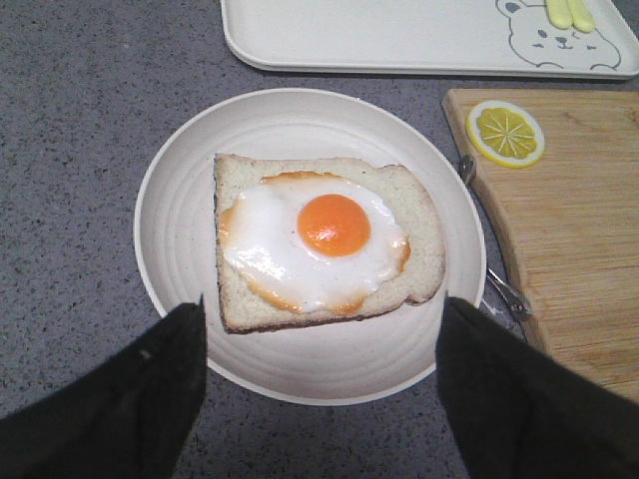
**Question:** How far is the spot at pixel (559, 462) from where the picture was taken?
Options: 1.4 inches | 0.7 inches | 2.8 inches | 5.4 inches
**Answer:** 2.8 inches

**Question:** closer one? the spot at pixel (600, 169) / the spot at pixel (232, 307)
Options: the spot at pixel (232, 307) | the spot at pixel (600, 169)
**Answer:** the spot at pixel (232, 307)

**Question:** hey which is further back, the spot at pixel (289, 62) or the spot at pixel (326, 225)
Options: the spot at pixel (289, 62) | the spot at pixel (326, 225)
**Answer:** the spot at pixel (289, 62)

